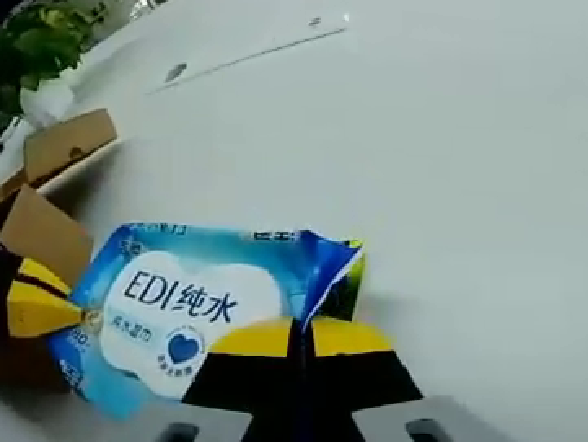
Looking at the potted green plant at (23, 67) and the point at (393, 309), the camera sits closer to the point at (393, 309).
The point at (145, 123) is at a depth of 38.2 centimeters.
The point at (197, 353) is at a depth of 13.3 centimeters.
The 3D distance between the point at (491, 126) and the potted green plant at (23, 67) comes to 78.6 centimeters.
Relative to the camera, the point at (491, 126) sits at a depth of 17.8 centimeters.
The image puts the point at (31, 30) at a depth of 46.0 centimeters.
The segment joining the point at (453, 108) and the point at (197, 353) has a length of 20.2 centimeters.
